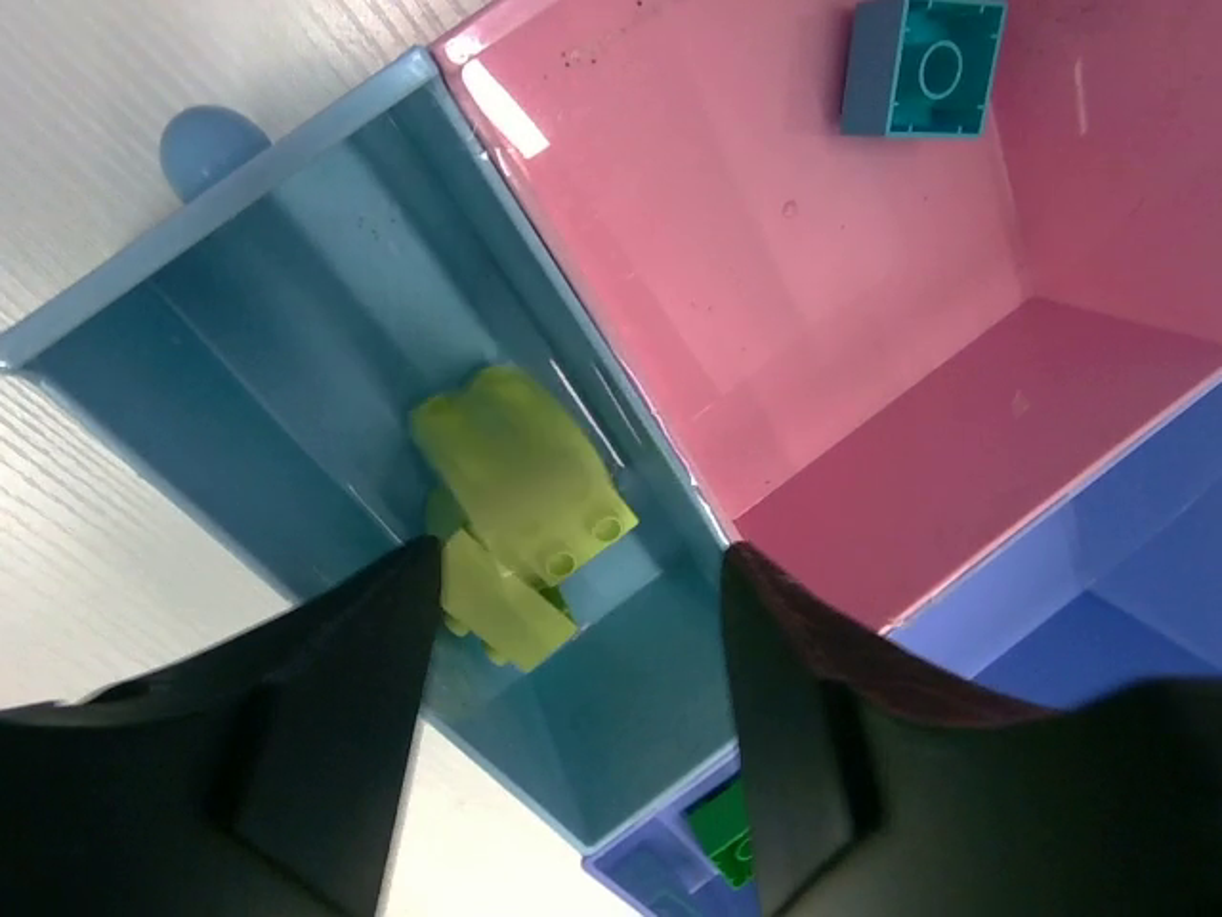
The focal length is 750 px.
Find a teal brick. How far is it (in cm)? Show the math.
Location: (923, 67)
Endpoints: (846, 69), (995, 69)
Span in the image = 995 − 846 = 149 px
True span ≈ 3.6 cm
Depth = focal length × true span / span in the image = 750 × 3.6 / 149 = 18.1 cm
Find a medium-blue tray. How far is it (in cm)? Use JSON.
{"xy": [1070, 650], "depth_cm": 32.6}
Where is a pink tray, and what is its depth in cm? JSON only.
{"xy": [764, 287], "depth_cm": 21.8}
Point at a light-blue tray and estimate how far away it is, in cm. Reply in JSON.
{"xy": [249, 363], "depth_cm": 17.9}
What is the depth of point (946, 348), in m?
0.250
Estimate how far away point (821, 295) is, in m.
0.225
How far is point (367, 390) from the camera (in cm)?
19.1
